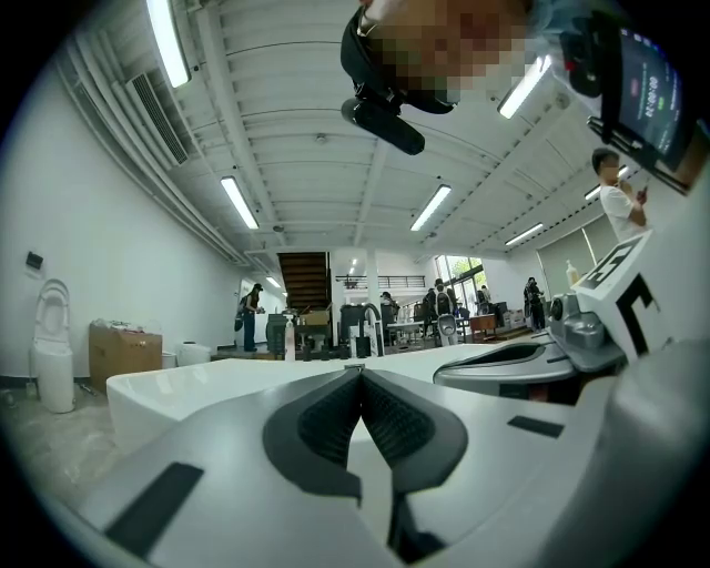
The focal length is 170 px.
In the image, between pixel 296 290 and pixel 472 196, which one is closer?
pixel 472 196

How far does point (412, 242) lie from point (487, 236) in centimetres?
228.1

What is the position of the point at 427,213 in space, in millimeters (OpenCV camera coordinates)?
(1229, -1291, 2713)

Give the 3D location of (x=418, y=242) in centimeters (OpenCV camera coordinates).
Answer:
(167.3, -121.5, 440.5)

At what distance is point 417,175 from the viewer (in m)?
2.27

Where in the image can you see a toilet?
[50, 344]

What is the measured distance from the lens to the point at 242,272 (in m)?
4.42

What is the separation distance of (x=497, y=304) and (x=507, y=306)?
1.275 ft

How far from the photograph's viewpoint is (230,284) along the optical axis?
3.78 m

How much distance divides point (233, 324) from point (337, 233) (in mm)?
3626

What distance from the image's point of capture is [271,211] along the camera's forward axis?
267.9 centimetres

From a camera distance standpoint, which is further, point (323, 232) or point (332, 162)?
point (323, 232)

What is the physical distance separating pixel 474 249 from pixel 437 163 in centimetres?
366.5

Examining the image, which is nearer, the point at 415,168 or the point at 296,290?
the point at 415,168

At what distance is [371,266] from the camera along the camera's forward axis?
4.05 meters

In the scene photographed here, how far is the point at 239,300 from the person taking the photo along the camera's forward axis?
4172 mm

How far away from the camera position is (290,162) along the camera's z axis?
1.92 metres

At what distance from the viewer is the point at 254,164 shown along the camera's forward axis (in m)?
1.77
